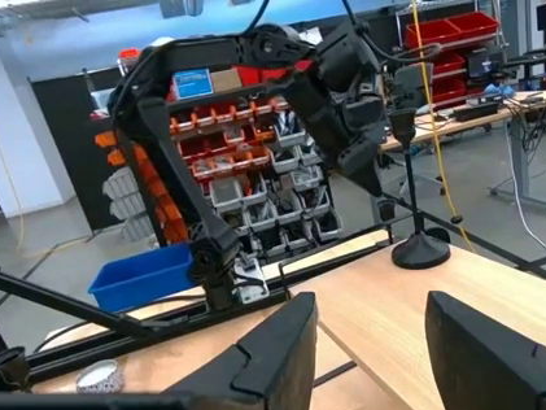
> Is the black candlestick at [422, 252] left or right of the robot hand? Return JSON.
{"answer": "right"}
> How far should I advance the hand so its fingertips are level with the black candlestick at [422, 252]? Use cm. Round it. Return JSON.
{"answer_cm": 35}
